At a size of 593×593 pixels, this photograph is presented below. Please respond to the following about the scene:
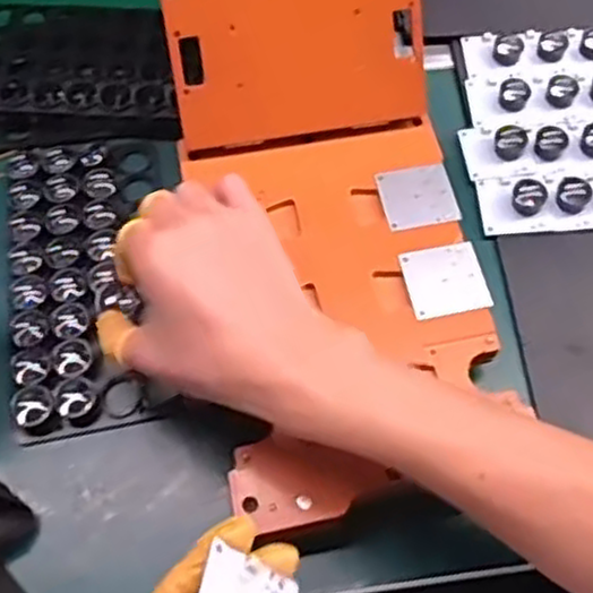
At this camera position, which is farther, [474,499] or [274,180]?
[274,180]

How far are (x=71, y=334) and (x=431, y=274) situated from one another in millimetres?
217

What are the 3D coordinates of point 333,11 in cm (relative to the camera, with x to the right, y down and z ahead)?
(2.3, -17.8, 48.5)

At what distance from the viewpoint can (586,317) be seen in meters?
0.504

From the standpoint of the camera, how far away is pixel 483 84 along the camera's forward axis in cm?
57.9

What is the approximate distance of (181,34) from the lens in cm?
47.5

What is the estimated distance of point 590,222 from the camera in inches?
20.90

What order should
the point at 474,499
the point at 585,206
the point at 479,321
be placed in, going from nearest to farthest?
the point at 474,499
the point at 479,321
the point at 585,206

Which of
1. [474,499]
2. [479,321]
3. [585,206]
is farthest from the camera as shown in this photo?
[585,206]

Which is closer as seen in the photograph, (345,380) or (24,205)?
(345,380)

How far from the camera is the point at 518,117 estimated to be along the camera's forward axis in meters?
0.569

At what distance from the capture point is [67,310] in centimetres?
49.6

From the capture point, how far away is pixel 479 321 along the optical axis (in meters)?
0.475

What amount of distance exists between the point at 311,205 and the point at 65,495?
0.217 m

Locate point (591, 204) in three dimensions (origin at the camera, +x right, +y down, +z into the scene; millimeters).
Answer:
(198, -62, 532)

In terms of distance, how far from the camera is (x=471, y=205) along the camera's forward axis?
54.6 cm

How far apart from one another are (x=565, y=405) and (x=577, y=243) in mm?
108

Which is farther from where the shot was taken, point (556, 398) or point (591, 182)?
point (591, 182)

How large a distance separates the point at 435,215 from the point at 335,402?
0.570ft

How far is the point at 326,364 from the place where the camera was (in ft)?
1.257

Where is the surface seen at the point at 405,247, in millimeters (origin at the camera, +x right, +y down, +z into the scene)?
(68, -31, 497)

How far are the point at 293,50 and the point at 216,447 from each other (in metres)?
0.244

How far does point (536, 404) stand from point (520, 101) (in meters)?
0.218
